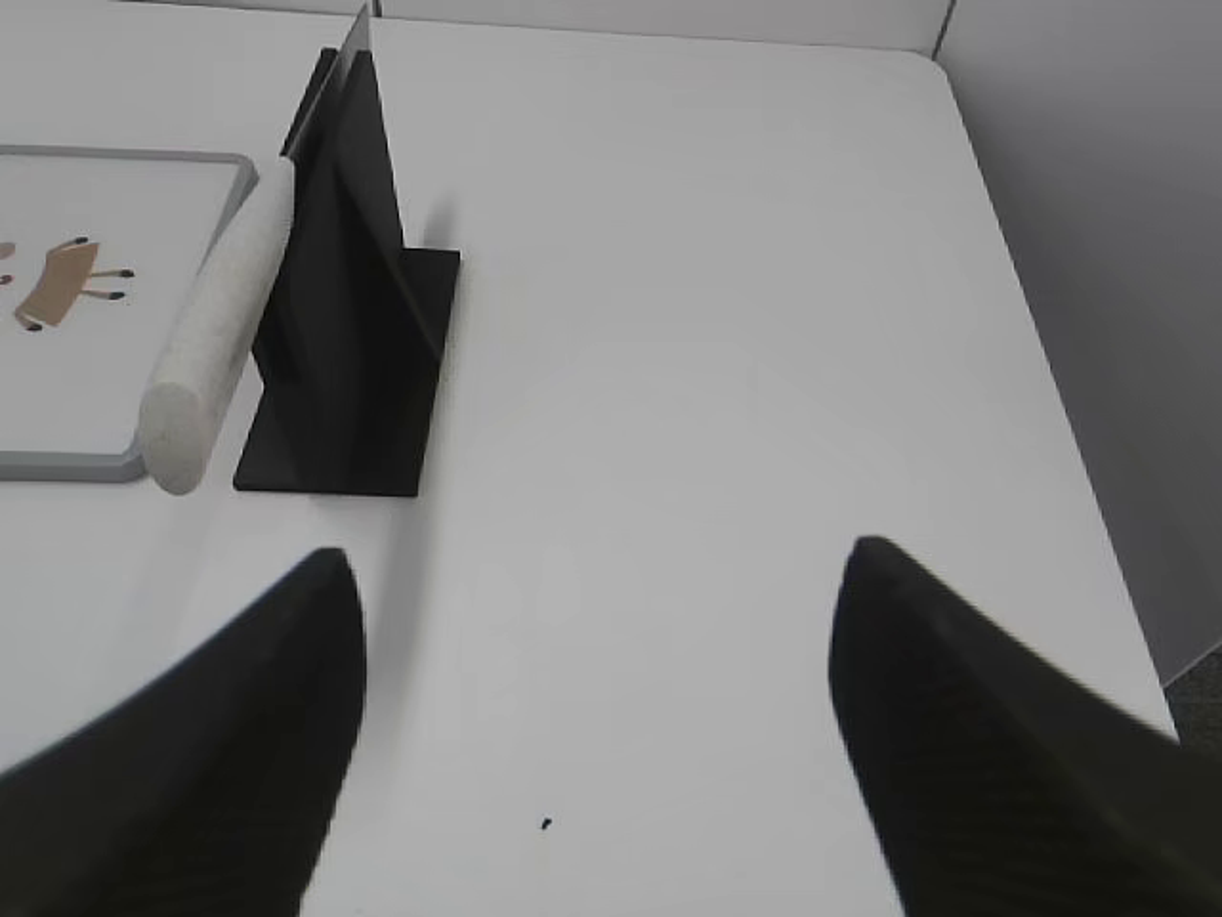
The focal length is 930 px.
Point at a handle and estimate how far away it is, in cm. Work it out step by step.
Position in the image: (214, 333)
Opposite edges: (185, 309), (255, 335)
Apparent size = sqrt((255 - 185)^2 + (335 - 309)^2) = 75 px
Real size: about 2.1 cm
Distance = focal length * real size / apparent size = 930 * 2.1 / 75 = 26.0 cm
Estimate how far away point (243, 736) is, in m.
0.084
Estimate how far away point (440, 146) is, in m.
0.551
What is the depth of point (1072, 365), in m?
0.684
